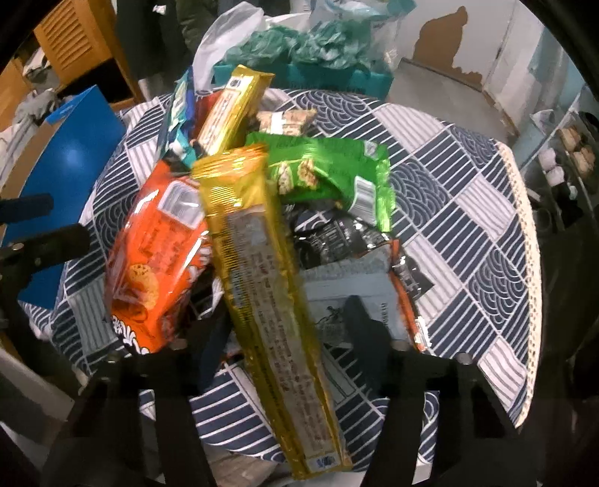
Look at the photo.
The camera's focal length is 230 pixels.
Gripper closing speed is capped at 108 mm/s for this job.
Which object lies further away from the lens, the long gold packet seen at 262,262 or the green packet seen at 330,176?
The green packet is deeper.

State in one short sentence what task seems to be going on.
The gripper seems to be picking up packets from a pile on the table.

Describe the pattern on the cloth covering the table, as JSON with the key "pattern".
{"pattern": "patchwork of squares with stripes and wave-like arcs"}

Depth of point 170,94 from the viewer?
Its depth is about 27.6cm.

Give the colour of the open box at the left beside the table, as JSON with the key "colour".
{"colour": "blue"}

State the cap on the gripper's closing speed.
108 mm/s

